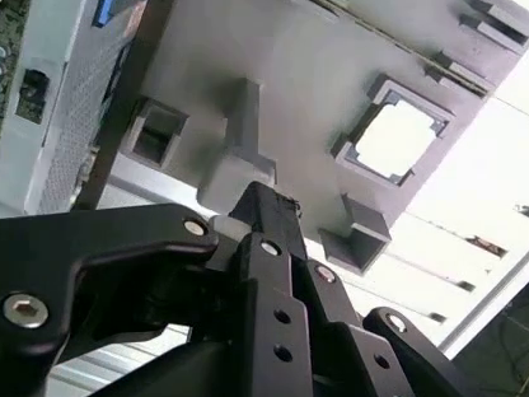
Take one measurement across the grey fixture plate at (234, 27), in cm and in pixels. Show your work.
True size ~ 21.2 cm
Opposite edges: (174, 5), (460, 132)
Apparent size = sqrt((460 - 174)**2 + (132 - 5)**2) = 313 px
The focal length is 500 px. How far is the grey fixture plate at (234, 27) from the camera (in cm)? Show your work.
Distance from the camera = focal length * true size / apparent size = 500 * 21.2 / 313 = 33.9 cm
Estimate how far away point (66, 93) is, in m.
0.198
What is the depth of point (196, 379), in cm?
8.0
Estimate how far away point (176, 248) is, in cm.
10.2
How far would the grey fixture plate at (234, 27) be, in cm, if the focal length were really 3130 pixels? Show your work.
Distance from the camera = focal length * true size / apparent size = 3130 * 21.2 / 313 = 212.0 cm
